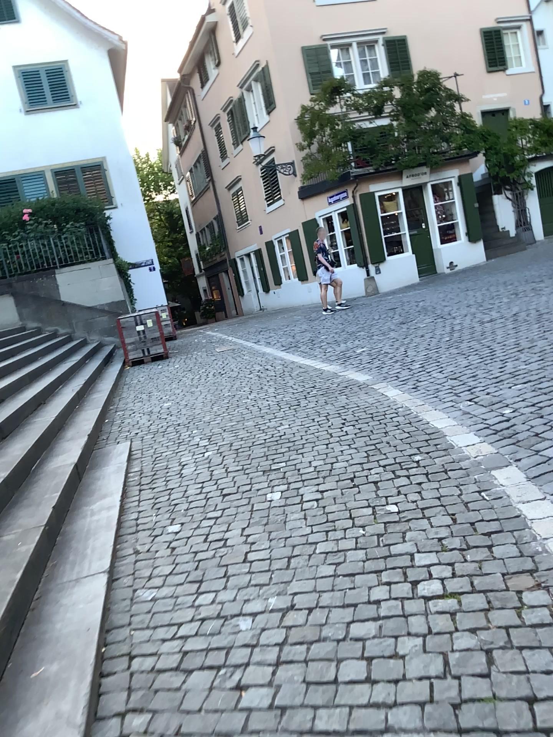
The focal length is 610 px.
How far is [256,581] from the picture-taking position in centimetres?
256

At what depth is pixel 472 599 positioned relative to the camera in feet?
7.06

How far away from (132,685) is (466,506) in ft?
5.44

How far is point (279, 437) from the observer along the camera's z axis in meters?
4.63

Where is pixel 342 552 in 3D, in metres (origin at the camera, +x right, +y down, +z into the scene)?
(0.29, 0.84, 2.67)

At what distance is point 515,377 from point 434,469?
178 cm

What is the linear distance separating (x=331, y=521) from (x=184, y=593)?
2.66ft

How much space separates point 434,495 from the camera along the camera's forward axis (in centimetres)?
308

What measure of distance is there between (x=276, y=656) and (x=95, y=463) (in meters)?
3.00

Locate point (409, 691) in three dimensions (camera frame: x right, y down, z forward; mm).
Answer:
(389, 959, 1775)

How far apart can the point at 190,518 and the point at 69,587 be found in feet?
2.64

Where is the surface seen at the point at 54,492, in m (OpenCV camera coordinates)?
(-1.39, 0.83, 3.86)

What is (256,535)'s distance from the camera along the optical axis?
3.01 m

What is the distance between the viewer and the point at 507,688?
171 cm

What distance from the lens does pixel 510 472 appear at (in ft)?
10.4

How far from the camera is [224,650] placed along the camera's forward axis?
7.01 ft

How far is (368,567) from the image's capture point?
2.50 meters
